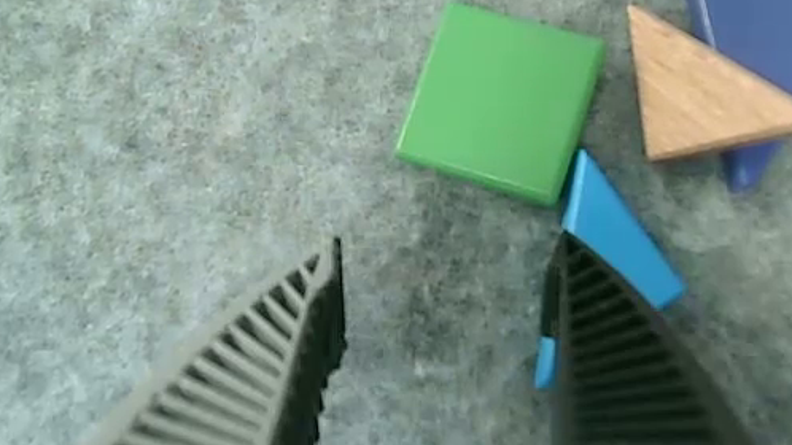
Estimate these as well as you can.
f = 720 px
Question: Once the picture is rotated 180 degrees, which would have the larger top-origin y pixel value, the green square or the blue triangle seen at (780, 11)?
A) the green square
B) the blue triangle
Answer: B) the blue triangle

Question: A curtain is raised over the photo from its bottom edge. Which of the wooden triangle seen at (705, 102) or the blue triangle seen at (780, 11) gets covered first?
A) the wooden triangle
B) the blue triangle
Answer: A) the wooden triangle

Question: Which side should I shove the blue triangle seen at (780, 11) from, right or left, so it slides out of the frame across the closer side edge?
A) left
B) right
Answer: A) left

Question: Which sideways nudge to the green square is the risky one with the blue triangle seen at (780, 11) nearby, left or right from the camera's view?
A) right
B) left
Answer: A) right

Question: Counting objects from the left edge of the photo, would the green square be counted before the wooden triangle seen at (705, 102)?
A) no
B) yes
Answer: B) yes

